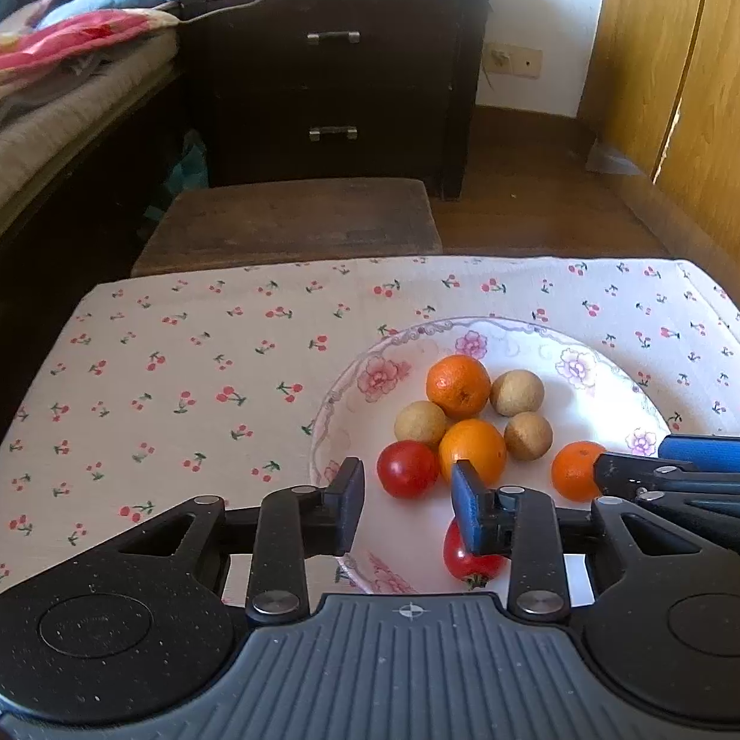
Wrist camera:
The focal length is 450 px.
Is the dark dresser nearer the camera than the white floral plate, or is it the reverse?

white floral plate

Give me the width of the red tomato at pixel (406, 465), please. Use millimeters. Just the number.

28

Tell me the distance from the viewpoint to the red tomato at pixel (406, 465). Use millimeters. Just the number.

199

